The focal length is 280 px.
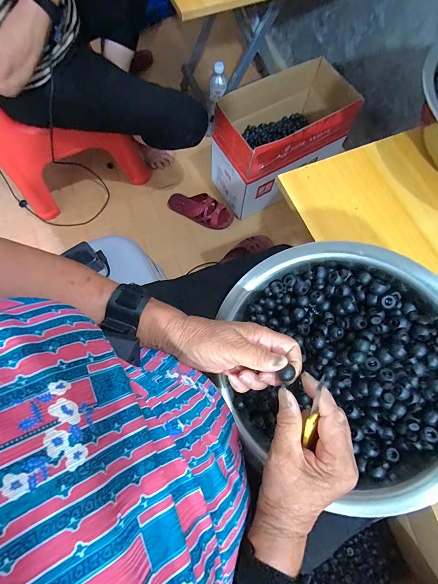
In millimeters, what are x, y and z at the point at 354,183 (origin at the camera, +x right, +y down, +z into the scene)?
(253, -203, 529)

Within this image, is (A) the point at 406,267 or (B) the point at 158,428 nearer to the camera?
(B) the point at 158,428

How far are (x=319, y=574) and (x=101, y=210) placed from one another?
1.187 metres

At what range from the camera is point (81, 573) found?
0.133 metres

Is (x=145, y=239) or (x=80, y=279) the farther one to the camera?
(x=145, y=239)

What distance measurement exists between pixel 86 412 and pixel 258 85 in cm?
95.1

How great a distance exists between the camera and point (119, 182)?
1048 millimetres

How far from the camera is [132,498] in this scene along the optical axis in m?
0.171

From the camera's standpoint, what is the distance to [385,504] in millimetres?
288

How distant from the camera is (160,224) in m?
1.017

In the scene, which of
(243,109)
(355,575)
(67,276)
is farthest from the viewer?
(243,109)

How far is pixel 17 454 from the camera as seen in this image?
0.453 ft

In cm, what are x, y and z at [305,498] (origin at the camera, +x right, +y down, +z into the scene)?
(7.5, 17.8, 24.5)

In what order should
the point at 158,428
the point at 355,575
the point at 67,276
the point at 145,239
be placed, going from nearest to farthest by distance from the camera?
the point at 158,428 < the point at 67,276 < the point at 355,575 < the point at 145,239

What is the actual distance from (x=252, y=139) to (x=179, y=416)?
909 millimetres

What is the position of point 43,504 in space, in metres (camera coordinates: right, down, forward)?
(-0.085, 0.103, 0.137)

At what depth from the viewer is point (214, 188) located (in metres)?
1.053

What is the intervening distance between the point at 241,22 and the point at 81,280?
1410 millimetres

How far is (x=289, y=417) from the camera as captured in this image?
0.857 feet

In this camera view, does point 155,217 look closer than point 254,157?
No

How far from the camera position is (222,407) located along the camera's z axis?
0.320 meters

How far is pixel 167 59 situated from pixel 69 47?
29.46 inches

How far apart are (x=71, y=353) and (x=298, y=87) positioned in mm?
1056
